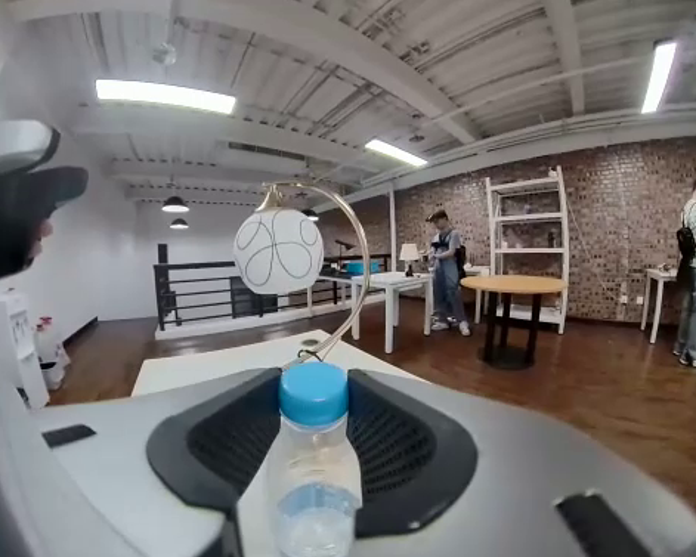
how far is the spot at (176,154) from the spot at (389,178) in real life
Use feet. A rough figure will do. Answer: 15
How far from the camera would you say the spot at (353,182) is in feet? A rough figure will do. Answer: 17
How far away does the spot at (198,148) sit from the point where this was shot in feet? A rough figure will do. Answer: 10
For the spot at (478,259) and the spot at (401,266), which is farther from the camera? Answer: spot at (401,266)
